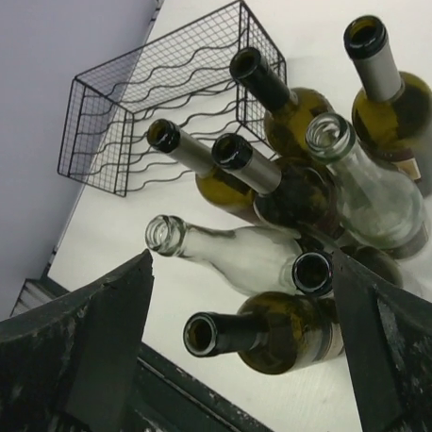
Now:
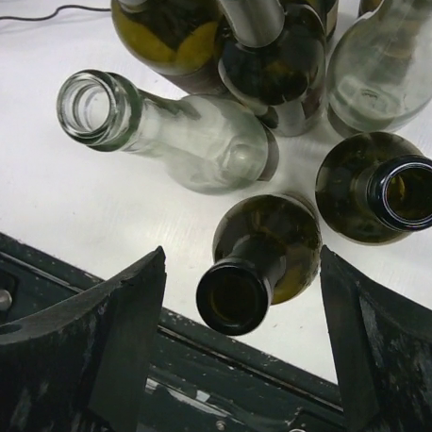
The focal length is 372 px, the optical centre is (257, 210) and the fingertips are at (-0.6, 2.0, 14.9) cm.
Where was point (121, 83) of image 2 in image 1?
[176, 220]
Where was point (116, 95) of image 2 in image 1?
[171, 226]
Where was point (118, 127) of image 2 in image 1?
[170, 242]
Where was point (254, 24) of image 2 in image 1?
[258, 181]
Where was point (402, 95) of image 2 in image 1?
[379, 214]
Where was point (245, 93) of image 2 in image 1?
[272, 223]
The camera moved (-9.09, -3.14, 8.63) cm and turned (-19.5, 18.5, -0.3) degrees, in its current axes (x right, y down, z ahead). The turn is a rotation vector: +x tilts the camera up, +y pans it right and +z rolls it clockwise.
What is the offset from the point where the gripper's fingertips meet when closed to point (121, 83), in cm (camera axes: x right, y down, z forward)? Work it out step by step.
Match in image 1: (176, 220)
Lens distortion: small
Without the rotation = (176, 220) rotated by (19.5, -18.5, 0.3) degrees = (25, 79)
Parallax in x = 25 - 121 = -96 px
Pixels from centre = 25 - 257 = -232 px
Depth = (focal length × move right - pixels from centre × move ahead) / parallax = (372 × (-9.09) - (-232) × 8.63) / (-96) = (-3381.48 - (-2002.16)) / (-96) = -1379.32 / (-96) = 14.4 cm
Right of the camera = (x - centre x) × depth / focal length = (121 - 257) × 14.4 / 372 = -5.3 cm
Down from the camera = (y - centre y) × depth / focal length = (83 - 210) × 14.4 / 372 = -4.9 cm
Offset = (right, down, depth) - fingertips = (-5.3, -4.9, 14.4) - (-0.6, 2.0, 14.9) = (-4.7, -6.9, -0.5) cm
Between the fingers? no
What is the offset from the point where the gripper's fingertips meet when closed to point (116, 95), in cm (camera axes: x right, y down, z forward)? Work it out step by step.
Match in image 1: (171, 226)
Lens distortion: small
Without the rotation = (171, 226) rotated by (19.5, -18.5, 0.3) degrees = (20, 86)
Parallax in x = 20 - 116 = -96 px
Pixels from centre = 20 - 257 = -237 px
Depth = (focal length × move right - pixels from centre × move ahead) / parallax = (372 × (-9.09) - (-237) × 8.63) / (-96) = (-3381.48 - (-2045.31)) / (-96) = -1336.17 / (-96) = 13.9 cm
Right of the camera = (x - centre x) × depth / focal length = (116 - 257) × 13.9 / 372 = -5.3 cm
Down from the camera = (y - centre y) × depth / focal length = (95 - 210) × 13.9 / 372 = -4.3 cm
Offset = (right, down, depth) - fingertips = (-5.3, -4.3, 13.9) - (-0.6, 2.0, 14.9) = (-4.7, -6.3, -1.0) cm
Between the fingers? no
